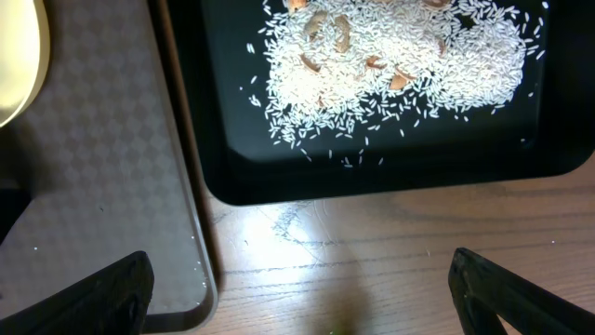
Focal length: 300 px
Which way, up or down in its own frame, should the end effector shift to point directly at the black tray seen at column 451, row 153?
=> down
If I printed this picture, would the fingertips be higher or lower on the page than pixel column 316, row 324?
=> higher
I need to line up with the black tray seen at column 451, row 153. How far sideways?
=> right 12.7 cm
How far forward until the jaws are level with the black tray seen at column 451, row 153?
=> 15.7 cm
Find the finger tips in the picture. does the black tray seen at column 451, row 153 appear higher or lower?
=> higher
